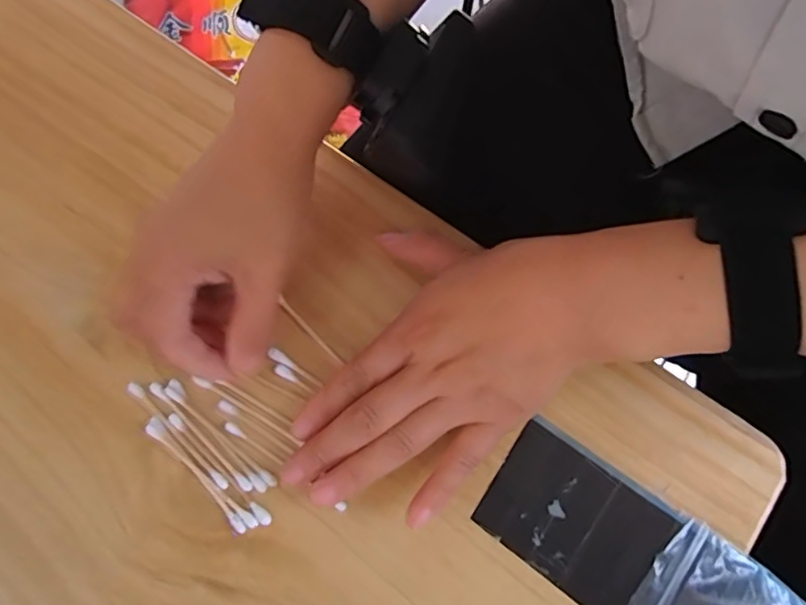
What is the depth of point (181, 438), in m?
0.273
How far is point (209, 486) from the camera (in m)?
0.266
